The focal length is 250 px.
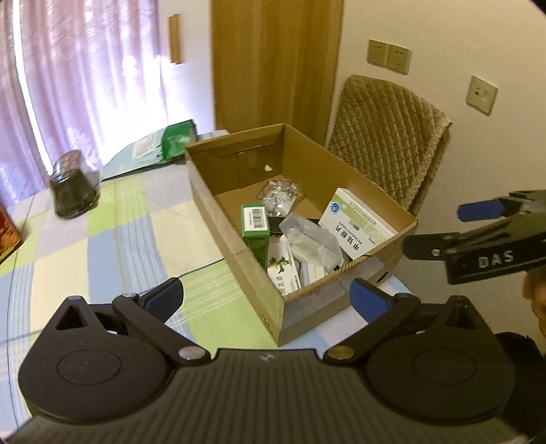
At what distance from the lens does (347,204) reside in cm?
36.7

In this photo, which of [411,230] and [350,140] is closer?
[411,230]

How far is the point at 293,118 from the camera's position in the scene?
894mm

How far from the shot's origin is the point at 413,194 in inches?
26.61

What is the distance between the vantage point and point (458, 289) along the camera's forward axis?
687 mm

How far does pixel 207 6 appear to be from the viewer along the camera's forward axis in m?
0.502

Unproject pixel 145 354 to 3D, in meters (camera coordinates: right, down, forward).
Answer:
(-0.032, 0.036, 0.055)

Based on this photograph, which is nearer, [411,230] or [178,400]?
[178,400]

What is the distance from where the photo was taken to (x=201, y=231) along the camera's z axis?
17.55 inches

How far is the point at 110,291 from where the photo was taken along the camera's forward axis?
34.0 centimetres

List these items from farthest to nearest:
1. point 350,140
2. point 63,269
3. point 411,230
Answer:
1. point 350,140
2. point 63,269
3. point 411,230

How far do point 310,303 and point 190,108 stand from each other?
3.045ft

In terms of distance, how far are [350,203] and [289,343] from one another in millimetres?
215

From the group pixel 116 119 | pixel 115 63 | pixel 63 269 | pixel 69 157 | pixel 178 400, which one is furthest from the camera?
pixel 116 119

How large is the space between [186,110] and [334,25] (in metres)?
0.693

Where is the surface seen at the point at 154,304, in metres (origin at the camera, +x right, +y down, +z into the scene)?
(-0.051, 0.039, 0.103)

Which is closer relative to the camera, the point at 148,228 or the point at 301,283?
the point at 301,283

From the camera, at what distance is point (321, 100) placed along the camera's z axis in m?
0.910

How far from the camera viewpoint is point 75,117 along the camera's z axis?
41.25 inches

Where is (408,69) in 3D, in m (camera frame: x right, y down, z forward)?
(0.437, -0.460, 0.600)

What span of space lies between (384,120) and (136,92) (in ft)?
4.150

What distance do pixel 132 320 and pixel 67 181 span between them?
0.535 metres

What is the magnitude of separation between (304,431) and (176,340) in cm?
4.5
